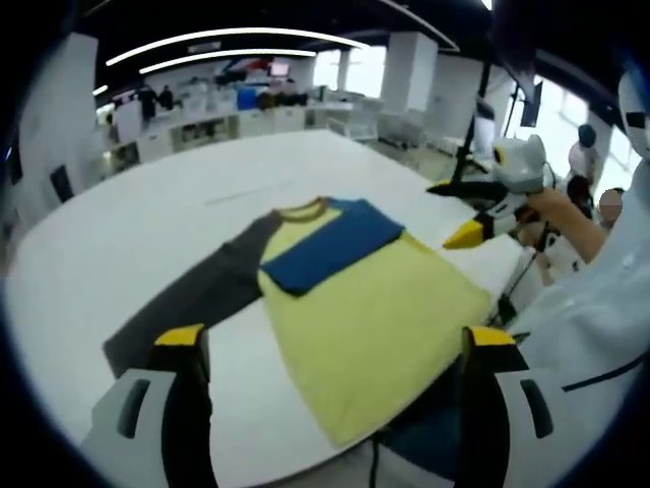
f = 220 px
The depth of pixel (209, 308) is 27.3 cm.
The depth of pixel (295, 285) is 32.4 cm.
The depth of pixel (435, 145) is 430.3 cm.
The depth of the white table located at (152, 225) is 39.3 cm.
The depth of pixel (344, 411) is 19.0 cm.
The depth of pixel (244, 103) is 192.7 cm.
